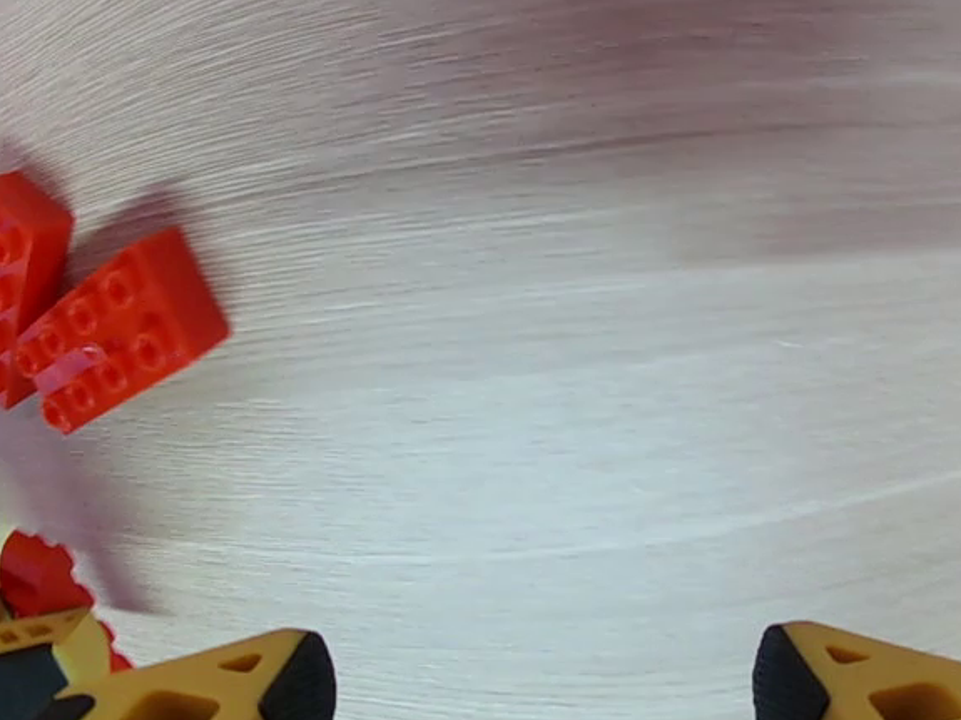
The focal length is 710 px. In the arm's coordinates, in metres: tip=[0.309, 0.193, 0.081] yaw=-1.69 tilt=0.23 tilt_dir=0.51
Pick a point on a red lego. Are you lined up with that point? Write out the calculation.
Red lego: at (142, 316)
Where the gripper would land: (586, 440)
Error right in the image ≈ -0.102 m
Error up in the image ≈ 0.032 m
Image right, in the arm's axes = (cos(yaw), sin(yaw)) = (cos(-1.69), sin(-1.69)) = (-0.119, -0.993)
Image up, in the arm's axes = (-sin(yaw), cos(yaw)) = (0.993, -0.119)
Move = error right × image right + error up × image up = -0.102 × (-0.119, -0.993) + 0.032 × (0.993, -0.119) = (0.044, 0.097) m
Goal = tip + move = (0.309, 0.193) + (0.044, 0.097) = (0.353, 0.290) m
Length of the move = √(0.044² + 0.097²) = 0.107 m
Lined up (within 0.02 m)? 0.107 ≥ 0.02, so no
